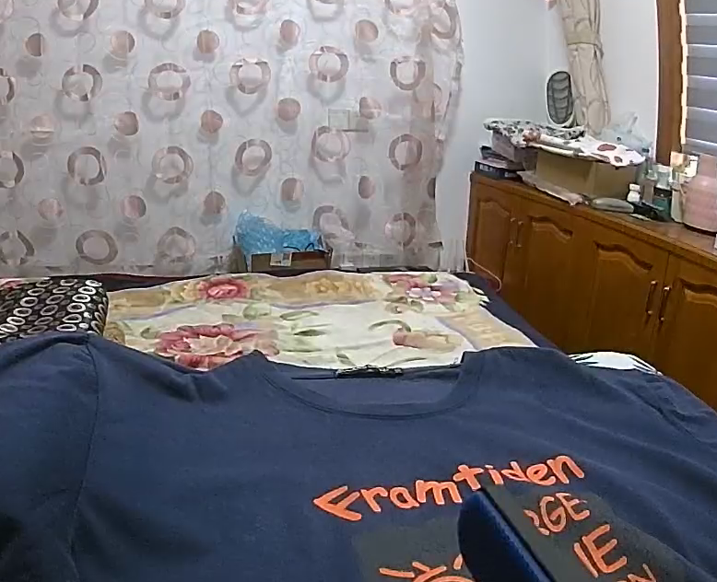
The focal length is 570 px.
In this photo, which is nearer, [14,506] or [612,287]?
[14,506]

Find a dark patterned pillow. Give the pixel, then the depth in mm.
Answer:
[8,314], 388 mm

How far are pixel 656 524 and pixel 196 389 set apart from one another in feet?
1.159

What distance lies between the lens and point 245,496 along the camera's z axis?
32.4 cm

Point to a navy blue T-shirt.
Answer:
(229, 544)

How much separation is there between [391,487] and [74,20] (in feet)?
6.669

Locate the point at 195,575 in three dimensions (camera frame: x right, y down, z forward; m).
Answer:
(-0.079, 0.147, 0.258)

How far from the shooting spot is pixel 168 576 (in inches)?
9.94

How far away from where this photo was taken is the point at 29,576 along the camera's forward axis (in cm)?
19.8

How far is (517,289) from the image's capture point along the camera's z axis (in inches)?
86.91

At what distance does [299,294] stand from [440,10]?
56.98 inches

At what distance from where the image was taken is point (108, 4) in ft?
5.704

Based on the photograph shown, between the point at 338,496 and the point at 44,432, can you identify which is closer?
the point at 44,432

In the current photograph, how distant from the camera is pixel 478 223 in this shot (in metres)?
2.455

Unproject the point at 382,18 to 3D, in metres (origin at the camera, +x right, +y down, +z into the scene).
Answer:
(0.145, -1.080, 2.093)

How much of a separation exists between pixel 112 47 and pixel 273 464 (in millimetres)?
1934

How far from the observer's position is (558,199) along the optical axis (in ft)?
6.352

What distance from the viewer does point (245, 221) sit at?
7.086 ft
